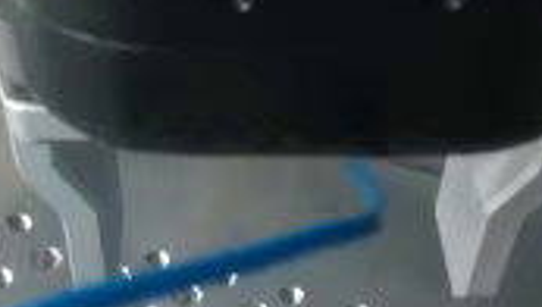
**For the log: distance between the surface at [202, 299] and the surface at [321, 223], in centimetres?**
Approx. 5.3cm

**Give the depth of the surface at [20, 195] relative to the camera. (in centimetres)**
Approx. 26.7cm

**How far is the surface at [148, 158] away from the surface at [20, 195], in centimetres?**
Approx. 4.4cm

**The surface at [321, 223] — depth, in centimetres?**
Approx. 29.5cm

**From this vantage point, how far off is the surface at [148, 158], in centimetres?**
Approx. 29.3cm

